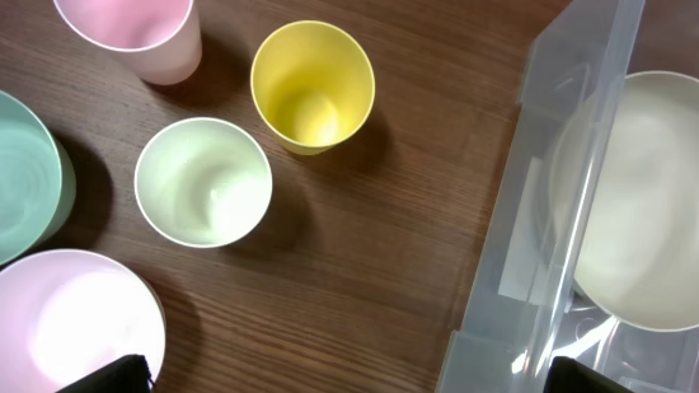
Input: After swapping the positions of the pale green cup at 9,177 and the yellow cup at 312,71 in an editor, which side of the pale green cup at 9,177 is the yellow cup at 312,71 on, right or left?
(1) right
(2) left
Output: (2)
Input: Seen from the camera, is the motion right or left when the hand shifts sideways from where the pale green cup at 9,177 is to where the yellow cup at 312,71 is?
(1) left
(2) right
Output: (2)
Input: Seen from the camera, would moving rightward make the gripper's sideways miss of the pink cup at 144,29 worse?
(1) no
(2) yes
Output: (2)
